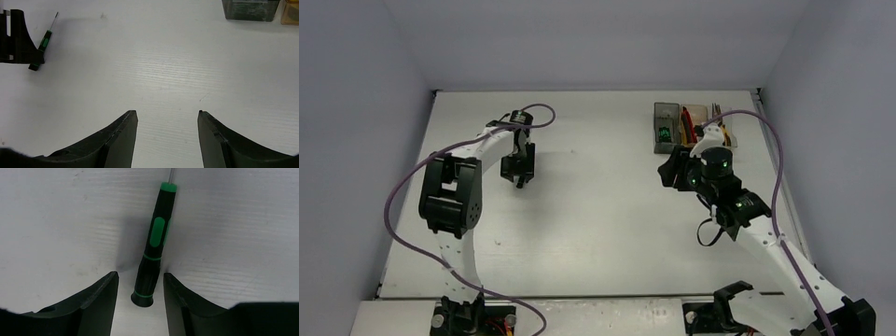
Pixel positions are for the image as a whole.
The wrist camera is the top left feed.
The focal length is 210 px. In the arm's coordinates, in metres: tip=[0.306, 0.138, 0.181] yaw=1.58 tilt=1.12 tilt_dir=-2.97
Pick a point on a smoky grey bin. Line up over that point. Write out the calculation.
Smoky grey bin: pixel (250, 8)
Going straight down, the gripper lands at: (206, 126)
Offset right in the picture ≈ 0.076 m
Offset up in the picture ≈ 0.162 m
Picture right, in the arm's axes = (cos(yaw), sin(yaw)) = (cos(1.58), sin(1.58)) = (-0.009, 1.000)
Picture up, in the arm's axes = (-sin(yaw), cos(yaw)) = (-1.000, -0.009)
Move = offset right × picture right + offset up × picture up = 0.076 × (-0.009, 1.000) + 0.162 × (-1.000, -0.009) = (-0.163, 0.075) m
New position = tip + move = (0.306, 0.138) + (-0.163, 0.075) = (0.143, 0.213) m
Distance to move = √((-0.163)² + 0.075²) = 0.179 m
Lined up to begin with (within 0.02 m)? 0.179 ≥ 0.02, so no
